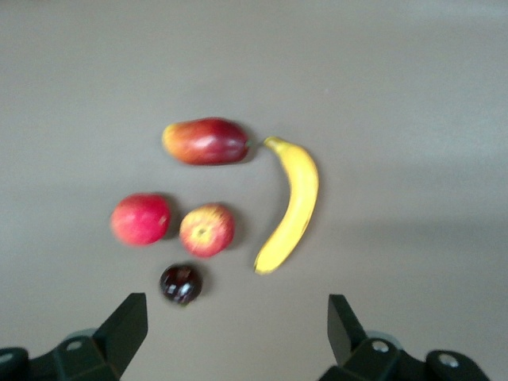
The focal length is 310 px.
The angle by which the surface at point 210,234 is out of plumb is 80°.
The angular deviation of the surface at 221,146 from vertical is 69°.
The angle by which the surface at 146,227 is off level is 35°.
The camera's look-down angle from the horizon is 79°.
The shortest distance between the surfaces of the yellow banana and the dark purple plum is 8.0 cm.
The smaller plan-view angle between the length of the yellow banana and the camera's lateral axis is 86°.
